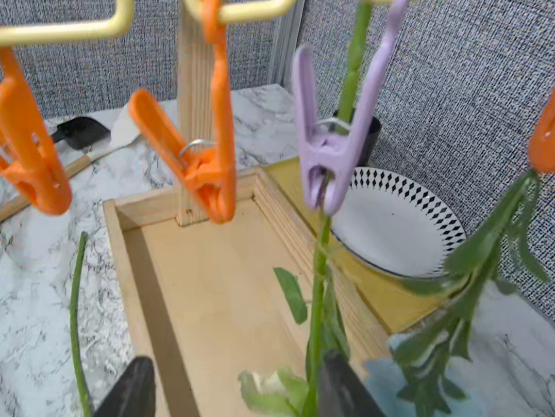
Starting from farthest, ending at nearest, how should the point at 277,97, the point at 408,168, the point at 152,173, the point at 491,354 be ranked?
the point at 277,97 > the point at 408,168 > the point at 152,173 > the point at 491,354

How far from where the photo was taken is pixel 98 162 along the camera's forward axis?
558 mm

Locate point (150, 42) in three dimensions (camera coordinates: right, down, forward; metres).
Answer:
(-0.273, -0.332, 0.690)

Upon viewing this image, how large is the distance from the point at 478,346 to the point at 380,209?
20.6 cm

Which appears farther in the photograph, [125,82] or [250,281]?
[125,82]

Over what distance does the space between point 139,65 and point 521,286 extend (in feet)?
2.51

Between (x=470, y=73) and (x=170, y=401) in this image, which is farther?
(x=470, y=73)

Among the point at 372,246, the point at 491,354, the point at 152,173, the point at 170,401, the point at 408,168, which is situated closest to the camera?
the point at 170,401

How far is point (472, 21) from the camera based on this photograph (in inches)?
20.67

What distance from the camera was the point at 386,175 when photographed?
60.0cm

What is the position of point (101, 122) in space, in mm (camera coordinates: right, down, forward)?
(-345, -157, 626)

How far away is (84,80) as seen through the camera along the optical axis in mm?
667

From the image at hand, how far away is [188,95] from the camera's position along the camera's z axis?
0.36m

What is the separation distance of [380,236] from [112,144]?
0.47 meters

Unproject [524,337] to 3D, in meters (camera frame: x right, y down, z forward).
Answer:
(0.305, 0.148, 0.491)

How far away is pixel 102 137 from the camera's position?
58.8 cm

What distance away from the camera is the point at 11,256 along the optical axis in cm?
40.9

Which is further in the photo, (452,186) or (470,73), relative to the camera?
(452,186)

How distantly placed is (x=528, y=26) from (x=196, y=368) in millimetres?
563

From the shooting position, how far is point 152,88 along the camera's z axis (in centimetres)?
75.7

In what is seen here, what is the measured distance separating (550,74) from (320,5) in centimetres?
46.6

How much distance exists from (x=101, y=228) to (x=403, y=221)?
45.5cm

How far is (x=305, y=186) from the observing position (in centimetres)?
14.1
